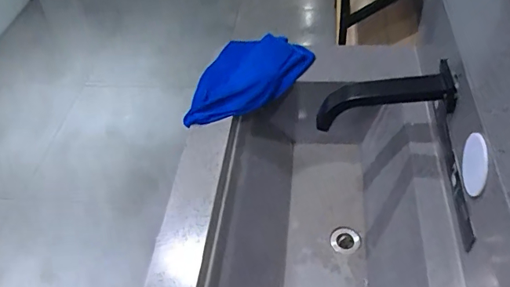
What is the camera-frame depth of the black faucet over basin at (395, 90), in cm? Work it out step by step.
Edge pixels: (320, 106), (457, 86)
Actual size across the view ≈ 22.3 cm
Size in the image = √((457 − 320)² + (106 − 86)²) = 138 px
Focal length ≈ 450 px
Distance = focal length × actual size ÷ size in the image = 450 × 22.3 ÷ 138 = 72.7 cm
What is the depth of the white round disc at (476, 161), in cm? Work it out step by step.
Edge pixels: (474, 132), (474, 197)
Actual size across the view ≈ 8.3 cm
Size in the image = 197 − 132 = 65 px
Distance = focal length × actual size ÷ size in the image = 450 × 8.3 ÷ 65 = 57.5 cm
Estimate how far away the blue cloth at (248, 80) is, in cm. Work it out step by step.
Edge pixels: (187, 128), (279, 36)
Actual size across the view ≈ 28.4 cm
Size in the image = √((279 − 187)² + (128 − 36)²) = 130 px
Distance = focal length × actual size ÷ size in the image = 450 × 28.4 ÷ 130 = 98.3 cm
